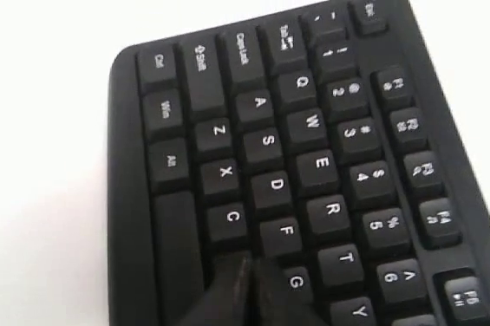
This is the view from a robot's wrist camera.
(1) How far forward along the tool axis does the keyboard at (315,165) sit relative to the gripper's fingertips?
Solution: Looks like 58 mm.
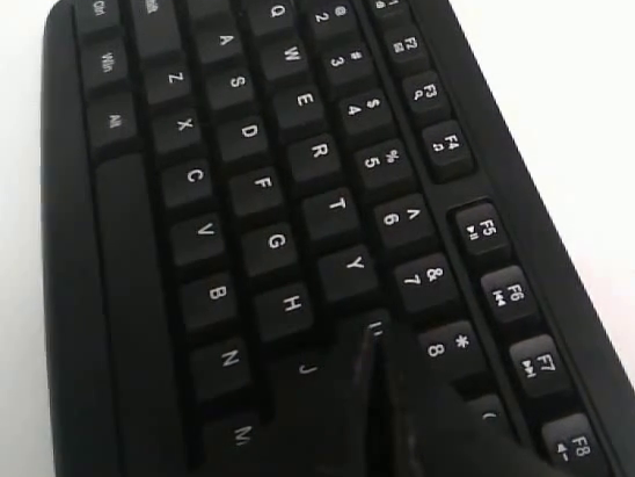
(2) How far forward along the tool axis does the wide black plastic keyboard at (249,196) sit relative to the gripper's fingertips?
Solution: Looks like 58 mm.
